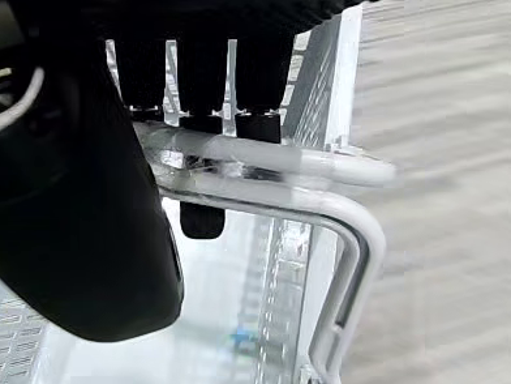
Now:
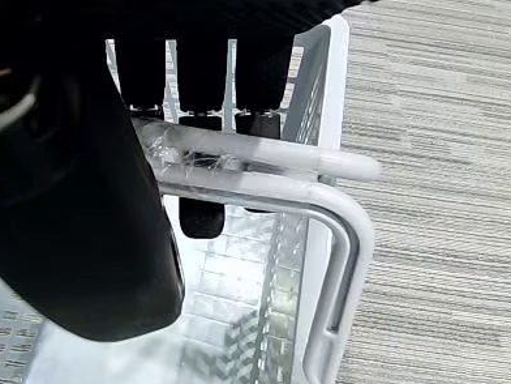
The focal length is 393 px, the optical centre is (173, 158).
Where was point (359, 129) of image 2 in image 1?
hidden
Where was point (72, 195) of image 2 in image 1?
on the gripper
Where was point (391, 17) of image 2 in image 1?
out of view
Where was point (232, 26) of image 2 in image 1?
on the gripper
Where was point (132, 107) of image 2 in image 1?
on the gripper
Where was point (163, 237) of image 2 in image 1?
on the gripper
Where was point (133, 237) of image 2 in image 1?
on the gripper
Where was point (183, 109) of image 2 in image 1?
on the gripper
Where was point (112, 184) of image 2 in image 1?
on the gripper
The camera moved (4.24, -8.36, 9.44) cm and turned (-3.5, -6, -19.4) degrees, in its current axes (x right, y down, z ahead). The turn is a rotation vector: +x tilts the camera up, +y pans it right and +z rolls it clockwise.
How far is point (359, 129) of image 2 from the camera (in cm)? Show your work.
In image 1: hidden, so can't triangulate
Depth: about 84.0 cm
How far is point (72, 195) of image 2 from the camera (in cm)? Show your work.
In image 1: it moves with the camera, so can't triangulate
Depth: about 6.0 cm
